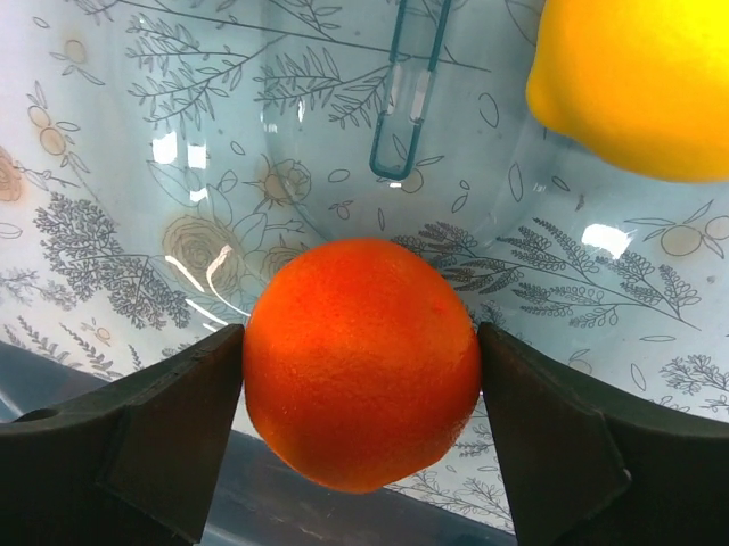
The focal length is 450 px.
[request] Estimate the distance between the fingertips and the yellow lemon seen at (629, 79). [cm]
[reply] It measures 10.2 cm.
